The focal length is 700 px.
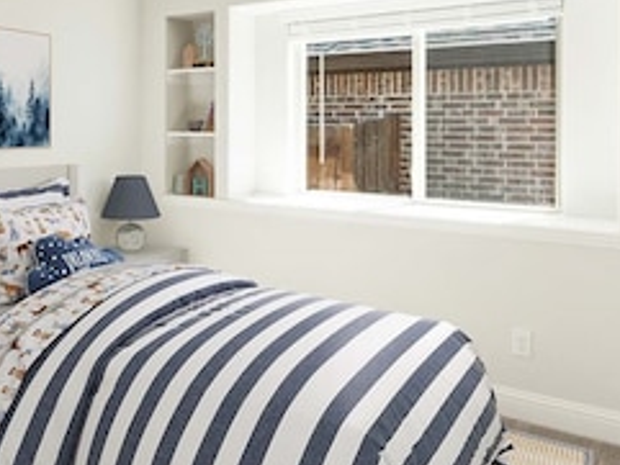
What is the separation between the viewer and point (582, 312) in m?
3.36

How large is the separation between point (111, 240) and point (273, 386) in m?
2.43

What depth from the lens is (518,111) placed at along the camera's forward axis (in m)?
3.85

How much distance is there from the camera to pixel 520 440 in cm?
330

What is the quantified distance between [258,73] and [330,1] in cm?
74

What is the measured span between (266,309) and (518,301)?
152 centimetres

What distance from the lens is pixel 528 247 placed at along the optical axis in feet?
11.2

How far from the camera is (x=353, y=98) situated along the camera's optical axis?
14.1ft

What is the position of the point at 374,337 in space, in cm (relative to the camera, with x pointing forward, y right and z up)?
(228, 17, -30)

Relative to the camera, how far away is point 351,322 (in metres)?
2.37

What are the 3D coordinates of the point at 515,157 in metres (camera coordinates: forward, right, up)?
(3.89, 1.02, 0.41)

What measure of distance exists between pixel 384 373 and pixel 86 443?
2.77 ft

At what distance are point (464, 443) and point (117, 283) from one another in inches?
47.6

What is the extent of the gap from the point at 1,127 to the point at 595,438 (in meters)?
2.99

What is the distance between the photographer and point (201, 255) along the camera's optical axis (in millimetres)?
4203

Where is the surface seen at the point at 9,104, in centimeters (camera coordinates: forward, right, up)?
(326, -151, 63)

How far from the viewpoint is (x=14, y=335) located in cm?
228

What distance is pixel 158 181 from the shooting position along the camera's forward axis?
4.25m
